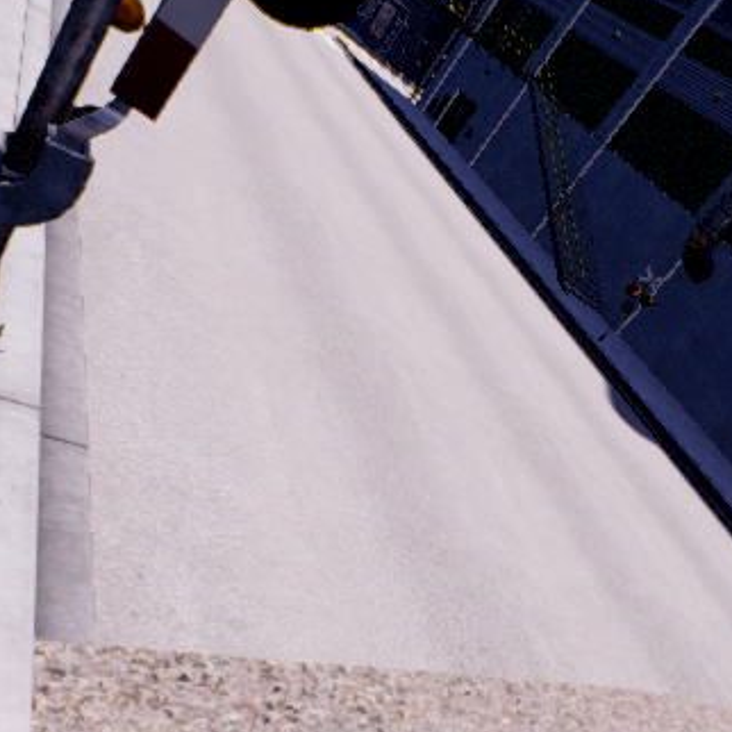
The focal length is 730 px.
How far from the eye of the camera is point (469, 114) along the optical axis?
42.2m

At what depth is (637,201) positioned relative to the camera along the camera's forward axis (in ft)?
95.4

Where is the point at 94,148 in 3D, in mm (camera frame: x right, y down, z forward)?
(-3402, -2722, 10959)

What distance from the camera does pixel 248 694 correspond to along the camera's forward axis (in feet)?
15.2

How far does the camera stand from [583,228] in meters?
30.5

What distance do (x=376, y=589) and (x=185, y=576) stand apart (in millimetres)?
1801

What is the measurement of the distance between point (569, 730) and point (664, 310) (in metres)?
22.5

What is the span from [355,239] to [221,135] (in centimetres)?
305

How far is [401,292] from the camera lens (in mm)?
14527

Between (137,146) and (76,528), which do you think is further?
(137,146)

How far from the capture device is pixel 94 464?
19.2ft

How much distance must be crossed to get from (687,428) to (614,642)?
14.8m

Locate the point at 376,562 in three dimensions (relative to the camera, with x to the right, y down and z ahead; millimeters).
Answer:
(115, 1876, 6797)

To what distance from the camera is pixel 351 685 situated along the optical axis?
519 centimetres

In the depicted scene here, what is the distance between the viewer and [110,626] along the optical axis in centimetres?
471

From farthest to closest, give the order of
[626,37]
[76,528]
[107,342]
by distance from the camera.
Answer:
[626,37] > [107,342] > [76,528]

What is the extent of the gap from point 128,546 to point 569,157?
105 feet

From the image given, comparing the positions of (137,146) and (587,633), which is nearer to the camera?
(587,633)

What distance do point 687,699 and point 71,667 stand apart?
7.20 meters

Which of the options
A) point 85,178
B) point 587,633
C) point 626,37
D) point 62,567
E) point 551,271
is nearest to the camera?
point 85,178

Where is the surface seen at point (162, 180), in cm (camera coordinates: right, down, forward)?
(-272, -250, 1155)

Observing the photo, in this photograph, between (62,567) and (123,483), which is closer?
(62,567)

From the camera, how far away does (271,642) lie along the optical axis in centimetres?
528
